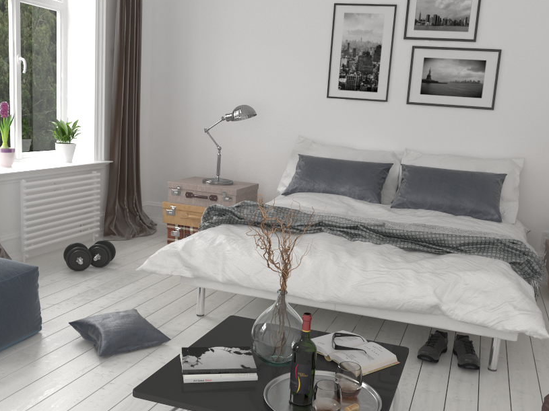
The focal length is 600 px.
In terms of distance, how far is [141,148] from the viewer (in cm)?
592

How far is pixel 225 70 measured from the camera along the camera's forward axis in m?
5.65

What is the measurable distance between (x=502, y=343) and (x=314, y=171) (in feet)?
6.75

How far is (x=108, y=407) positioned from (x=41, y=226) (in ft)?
7.95

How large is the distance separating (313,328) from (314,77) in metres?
2.67

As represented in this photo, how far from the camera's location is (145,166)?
602 cm

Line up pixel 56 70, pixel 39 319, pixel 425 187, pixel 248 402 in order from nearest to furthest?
pixel 248 402 → pixel 39 319 → pixel 425 187 → pixel 56 70

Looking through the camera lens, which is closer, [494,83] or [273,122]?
[494,83]

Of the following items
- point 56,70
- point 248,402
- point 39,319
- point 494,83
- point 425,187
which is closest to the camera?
point 248,402

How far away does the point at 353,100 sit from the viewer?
5.28 metres

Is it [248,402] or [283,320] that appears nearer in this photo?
[248,402]

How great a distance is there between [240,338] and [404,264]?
41.2 inches

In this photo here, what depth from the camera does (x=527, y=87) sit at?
15.7ft

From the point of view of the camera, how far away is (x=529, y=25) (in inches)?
186

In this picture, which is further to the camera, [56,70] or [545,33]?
[56,70]

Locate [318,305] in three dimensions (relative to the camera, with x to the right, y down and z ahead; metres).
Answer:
(0.24, 0.54, 3.22)

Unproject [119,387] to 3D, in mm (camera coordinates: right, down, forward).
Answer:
(-680, 803, 2640)

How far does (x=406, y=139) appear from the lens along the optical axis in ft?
17.0

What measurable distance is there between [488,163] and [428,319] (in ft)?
7.09

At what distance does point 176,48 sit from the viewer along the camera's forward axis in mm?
5793

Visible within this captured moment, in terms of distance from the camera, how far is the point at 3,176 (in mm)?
4218

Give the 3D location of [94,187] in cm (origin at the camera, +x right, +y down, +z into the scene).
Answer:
(-151, -15, 510)

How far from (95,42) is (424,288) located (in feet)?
11.9
